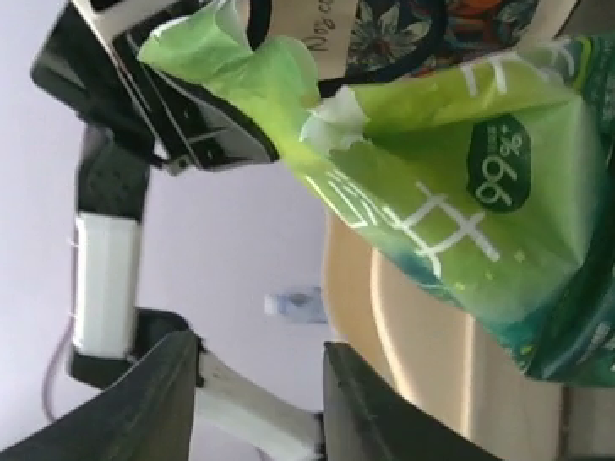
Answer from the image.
1. What is the separation between the fingertips and the green litter bag at column 568, row 189? Round it. Reply in plain English.
Straight-line range from the fingertips to the green litter bag at column 568, row 189: 0.14 metres.
